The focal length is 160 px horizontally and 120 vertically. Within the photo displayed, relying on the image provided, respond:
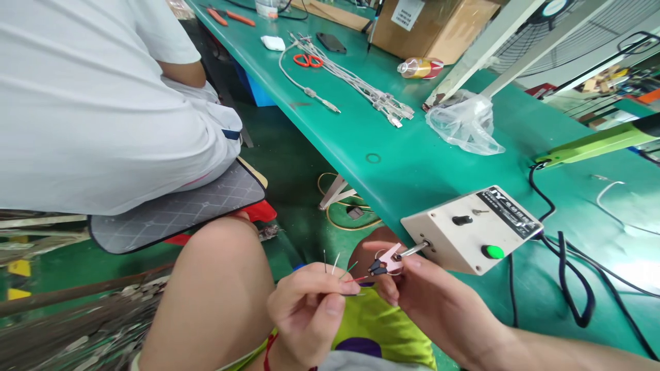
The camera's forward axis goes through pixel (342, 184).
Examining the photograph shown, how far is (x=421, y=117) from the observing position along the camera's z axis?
1.440ft

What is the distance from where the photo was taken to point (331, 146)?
0.297m

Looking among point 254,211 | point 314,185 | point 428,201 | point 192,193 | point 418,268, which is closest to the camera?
point 418,268

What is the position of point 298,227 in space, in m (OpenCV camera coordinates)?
(-0.259, 0.341, 0.957)

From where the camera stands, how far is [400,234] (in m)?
0.233

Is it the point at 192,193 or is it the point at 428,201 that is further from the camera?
the point at 192,193

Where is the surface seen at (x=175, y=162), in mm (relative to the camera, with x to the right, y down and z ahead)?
(-331, -58, 318)

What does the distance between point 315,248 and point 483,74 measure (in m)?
1.466

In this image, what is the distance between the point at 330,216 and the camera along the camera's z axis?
1.022 meters

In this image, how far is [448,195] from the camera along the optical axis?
0.291 m

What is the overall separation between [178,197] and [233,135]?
0.264 metres

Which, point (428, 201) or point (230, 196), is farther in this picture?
point (230, 196)

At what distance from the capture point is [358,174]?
27.6 centimetres

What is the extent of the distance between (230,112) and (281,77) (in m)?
0.170

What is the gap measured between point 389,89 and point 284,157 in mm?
861

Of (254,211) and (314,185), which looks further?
(314,185)

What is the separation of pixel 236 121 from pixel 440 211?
1.759 ft

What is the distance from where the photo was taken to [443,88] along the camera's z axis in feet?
1.349

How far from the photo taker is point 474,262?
16.6 centimetres

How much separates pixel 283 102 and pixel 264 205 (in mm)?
683

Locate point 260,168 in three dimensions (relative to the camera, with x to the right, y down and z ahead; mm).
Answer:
(-607, -156, 1187)

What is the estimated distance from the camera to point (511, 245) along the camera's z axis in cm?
19.1

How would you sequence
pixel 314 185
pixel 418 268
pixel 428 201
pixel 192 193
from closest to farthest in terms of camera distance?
pixel 418 268
pixel 428 201
pixel 192 193
pixel 314 185
